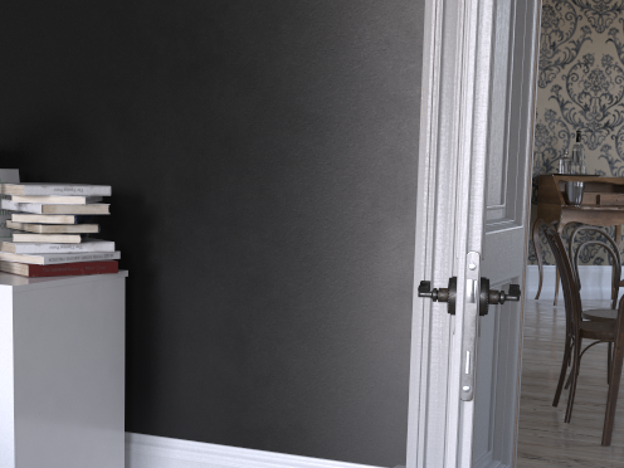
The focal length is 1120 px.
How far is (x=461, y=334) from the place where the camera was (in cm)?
218

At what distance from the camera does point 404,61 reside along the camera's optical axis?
3.29 m

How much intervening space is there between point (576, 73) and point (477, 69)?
8.92 meters

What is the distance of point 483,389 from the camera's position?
12.0 feet

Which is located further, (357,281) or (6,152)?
(6,152)

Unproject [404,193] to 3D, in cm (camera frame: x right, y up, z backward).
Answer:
(27, 12, -331)

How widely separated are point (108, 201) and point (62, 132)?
0.29m

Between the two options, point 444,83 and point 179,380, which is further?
point 179,380

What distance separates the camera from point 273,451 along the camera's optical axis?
3.53m

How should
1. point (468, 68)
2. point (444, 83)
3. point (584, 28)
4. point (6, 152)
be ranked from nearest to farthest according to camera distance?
1. point (468, 68)
2. point (444, 83)
3. point (6, 152)
4. point (584, 28)

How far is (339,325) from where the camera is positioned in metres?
3.41

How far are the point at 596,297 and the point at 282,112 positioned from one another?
802 centimetres

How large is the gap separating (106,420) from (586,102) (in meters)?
8.16

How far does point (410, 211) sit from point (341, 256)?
260mm

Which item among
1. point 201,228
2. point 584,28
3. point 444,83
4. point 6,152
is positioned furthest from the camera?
point 584,28

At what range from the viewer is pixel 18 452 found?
10.3ft

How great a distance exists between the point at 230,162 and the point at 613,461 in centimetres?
233

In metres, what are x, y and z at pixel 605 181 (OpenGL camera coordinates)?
(2.72, 0.48, -10.31)

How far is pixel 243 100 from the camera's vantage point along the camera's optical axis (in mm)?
3509

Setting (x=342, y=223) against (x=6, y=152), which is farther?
(x=6, y=152)

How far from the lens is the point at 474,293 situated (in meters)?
2.17

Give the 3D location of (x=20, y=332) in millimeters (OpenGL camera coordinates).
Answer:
(-808, -276, -3127)

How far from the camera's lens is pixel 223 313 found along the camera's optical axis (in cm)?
358
